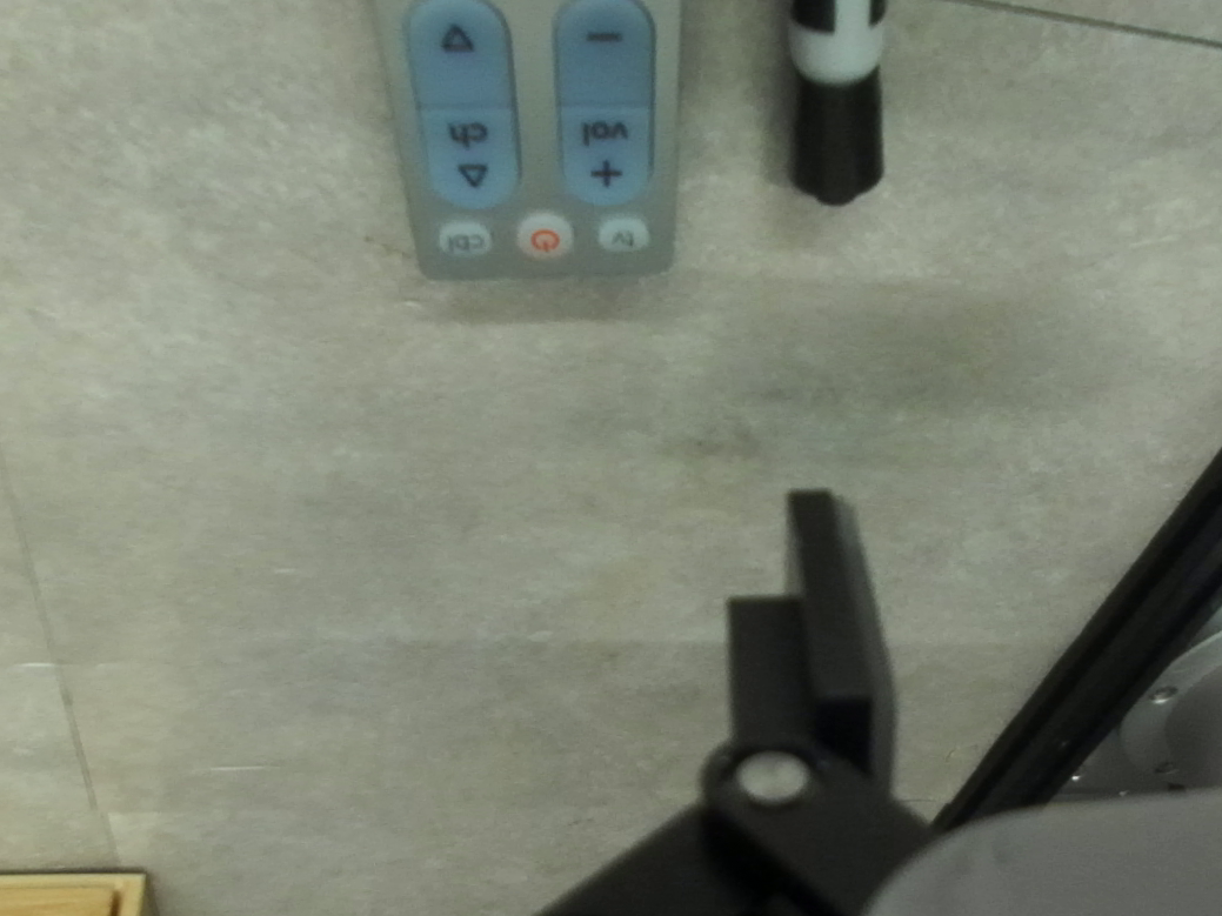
What's the span of the black cap along its longest direction? Answer in centimetres. Reply in plain English.

It comes to about 2.2 cm.

Not the length, the width: how wide is the black cap? Answer in centimetres. Reply in plain English.

Close to 1.6 cm.

In this picture, how far from the camera is the black cap? Answer in centimetres. Reply in plain English.

22.1 cm from the camera.

